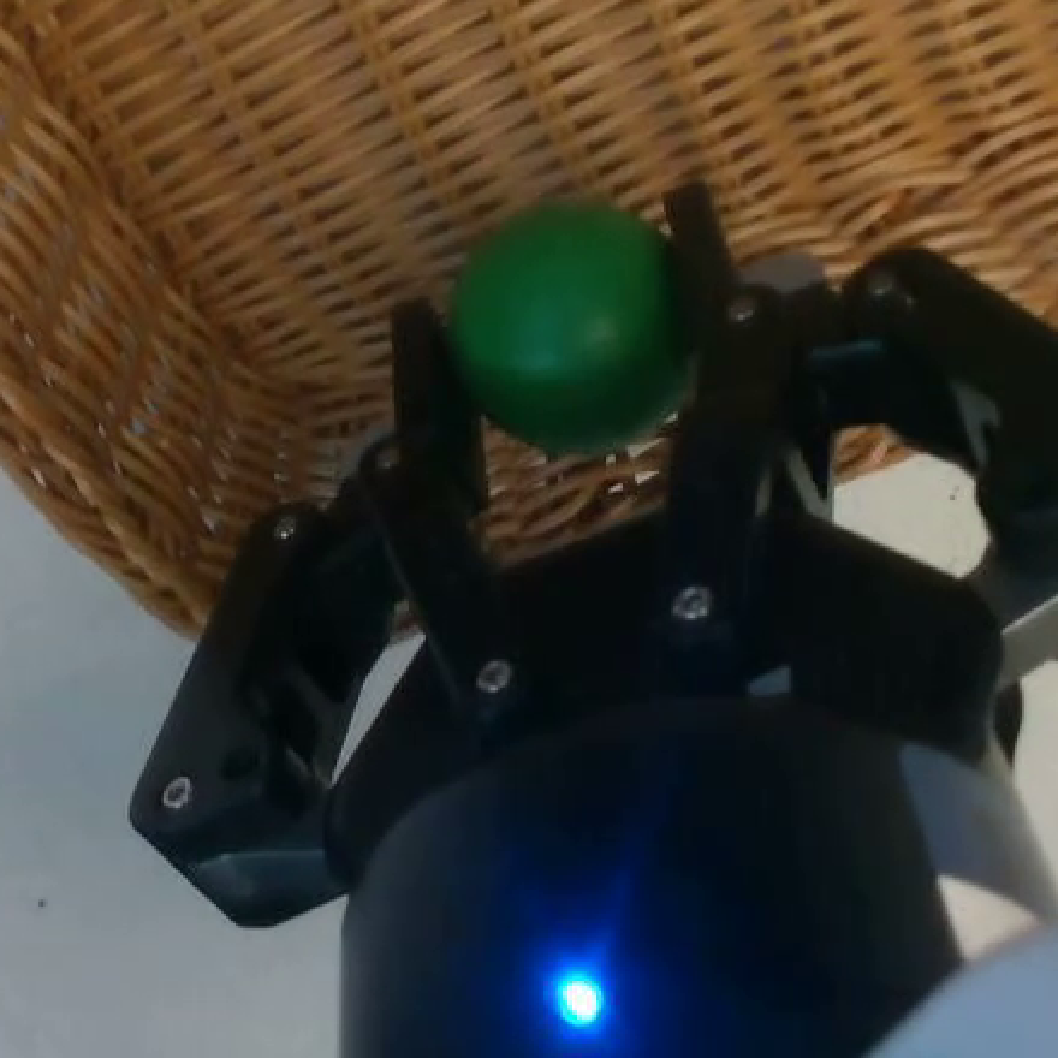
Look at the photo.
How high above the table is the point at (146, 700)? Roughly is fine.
0 in.
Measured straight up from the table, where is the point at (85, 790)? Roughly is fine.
0 in.
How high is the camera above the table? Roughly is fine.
11 in.
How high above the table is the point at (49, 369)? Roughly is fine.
2 in.
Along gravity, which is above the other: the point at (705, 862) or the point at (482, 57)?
The point at (705, 862).
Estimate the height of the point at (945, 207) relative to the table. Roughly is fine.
1 in.
